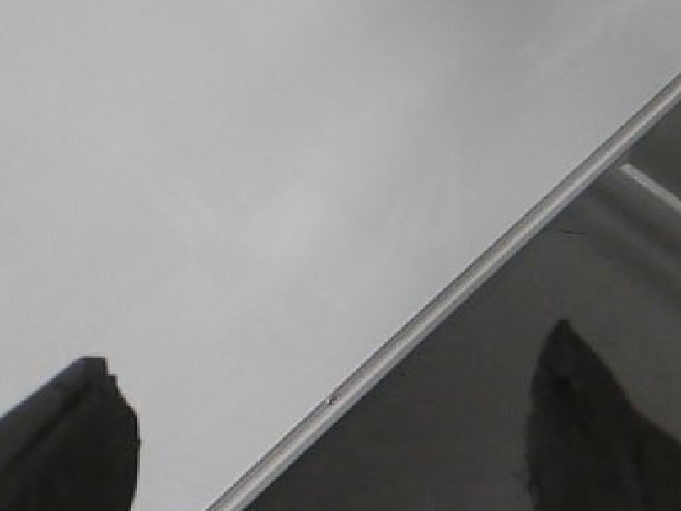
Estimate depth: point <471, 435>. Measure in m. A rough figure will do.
1.19 metres

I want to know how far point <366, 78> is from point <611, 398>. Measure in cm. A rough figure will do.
35 centimetres

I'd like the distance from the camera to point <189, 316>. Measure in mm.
416 millimetres

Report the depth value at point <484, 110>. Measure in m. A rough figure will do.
0.48 metres

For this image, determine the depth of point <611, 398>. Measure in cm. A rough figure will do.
10 centimetres

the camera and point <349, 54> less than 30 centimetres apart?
No

